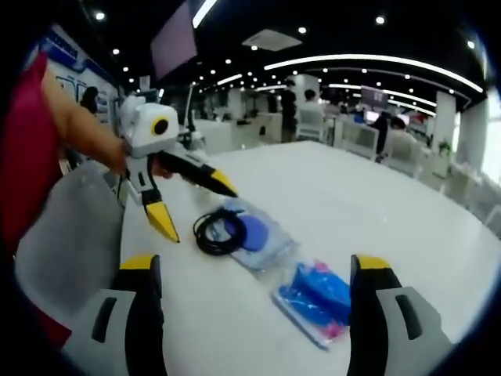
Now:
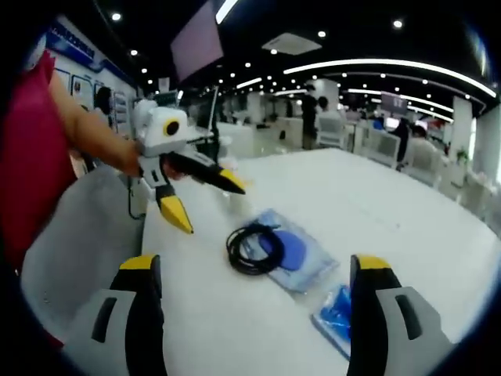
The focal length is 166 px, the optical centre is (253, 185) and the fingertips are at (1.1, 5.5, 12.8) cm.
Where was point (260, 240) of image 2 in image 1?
[225, 224]
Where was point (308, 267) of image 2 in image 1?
[269, 248]
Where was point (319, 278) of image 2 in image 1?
[278, 257]
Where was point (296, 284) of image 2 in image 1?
[256, 263]
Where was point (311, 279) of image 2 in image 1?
[270, 258]
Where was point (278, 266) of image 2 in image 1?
[240, 247]
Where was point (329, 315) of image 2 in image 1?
[288, 293]
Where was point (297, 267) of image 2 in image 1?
[259, 248]
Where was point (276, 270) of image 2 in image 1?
[238, 251]
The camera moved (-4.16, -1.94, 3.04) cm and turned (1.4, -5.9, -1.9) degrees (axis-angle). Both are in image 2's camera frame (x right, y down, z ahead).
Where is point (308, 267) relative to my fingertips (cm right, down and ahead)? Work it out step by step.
Match in image 1: (269, 248)
Lens distortion: too large to triangulate
Depth ≈ 25.8 cm
Right of the camera ≈ 9.8 cm
Down from the camera ≈ 14.6 cm
Offset = (right, down, depth) − fingertips = (9.8, 14.6, 25.8) − (1.1, 5.5, 12.8) = (8.7, 9.1, 13.0) cm
Between the fingers? no
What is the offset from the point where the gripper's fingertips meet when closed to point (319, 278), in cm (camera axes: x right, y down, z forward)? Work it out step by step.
Match in image 1: (278, 257)
Lens distortion: too large to triangulate
Depth ≈ 22.3 cm
Right of the camera ≈ 10.7 cm
Down from the camera ≈ 15.1 cm
Offset = (right, down, depth) − fingertips = (10.7, 15.1, 22.3) − (1.1, 5.5, 12.8) = (9.6, 9.6, 9.5) cm
Between the fingers? no
